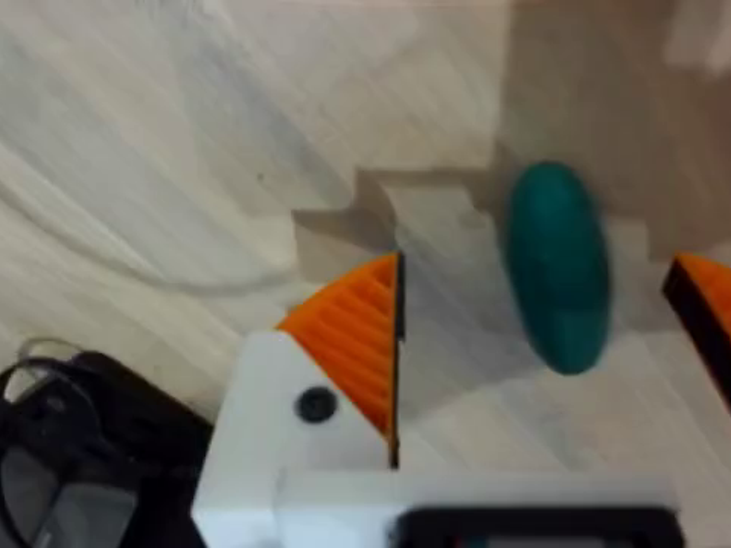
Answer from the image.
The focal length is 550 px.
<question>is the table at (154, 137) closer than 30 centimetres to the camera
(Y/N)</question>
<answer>Y.</answer>
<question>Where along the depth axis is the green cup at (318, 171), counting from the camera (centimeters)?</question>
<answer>No green cup in this image.</answer>
